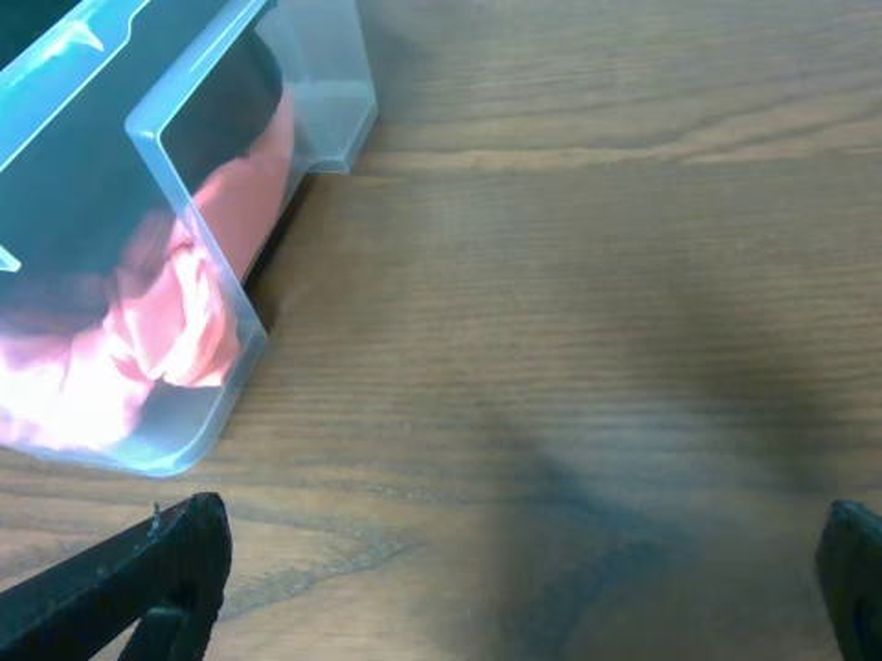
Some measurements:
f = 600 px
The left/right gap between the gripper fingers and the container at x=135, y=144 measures five inches to the left.
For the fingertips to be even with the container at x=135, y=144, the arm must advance five inches.
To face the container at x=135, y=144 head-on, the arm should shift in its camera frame up.
